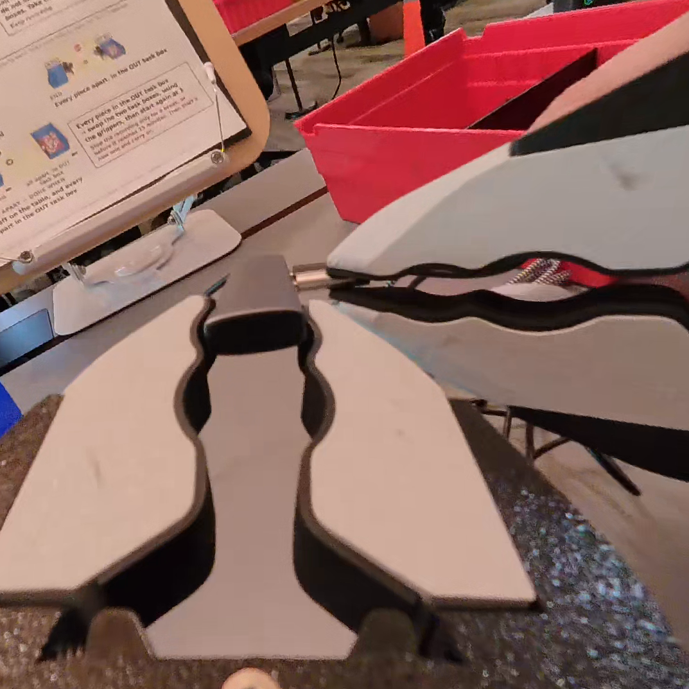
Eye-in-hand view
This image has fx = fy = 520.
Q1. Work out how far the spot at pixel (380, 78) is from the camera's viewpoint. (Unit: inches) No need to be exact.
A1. 20 inches

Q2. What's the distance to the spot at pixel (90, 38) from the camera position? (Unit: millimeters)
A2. 428 millimeters

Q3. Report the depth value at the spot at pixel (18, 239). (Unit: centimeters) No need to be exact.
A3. 39 centimeters

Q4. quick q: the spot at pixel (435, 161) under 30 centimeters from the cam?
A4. No

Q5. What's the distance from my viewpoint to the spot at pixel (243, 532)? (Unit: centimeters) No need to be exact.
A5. 27 centimeters

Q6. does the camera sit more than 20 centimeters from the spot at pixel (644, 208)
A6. No

